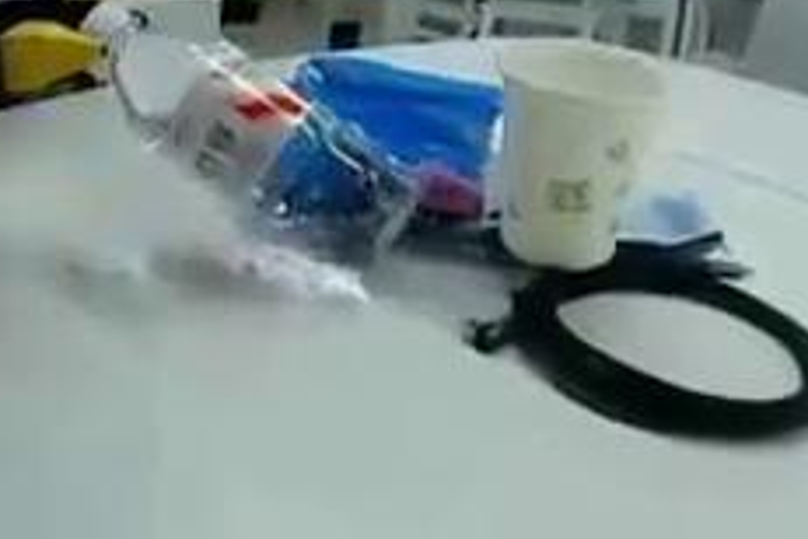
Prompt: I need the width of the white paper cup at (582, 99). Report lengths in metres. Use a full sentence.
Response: A grasp on the white paper cup at (582, 99) requires a jaw opening of about 0.059 m.

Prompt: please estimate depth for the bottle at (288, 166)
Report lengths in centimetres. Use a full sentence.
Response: The camera is separated from the bottle at (288, 166) by 29.4 cm.

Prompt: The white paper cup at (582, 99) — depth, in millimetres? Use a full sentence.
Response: Measured from the camera, the white paper cup at (582, 99) is 274 mm away.

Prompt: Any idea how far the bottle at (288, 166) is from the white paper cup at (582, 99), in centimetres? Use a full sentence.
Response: A straight line from the bottle at (288, 166) to the white paper cup at (582, 99) would be 12.3 cm long.

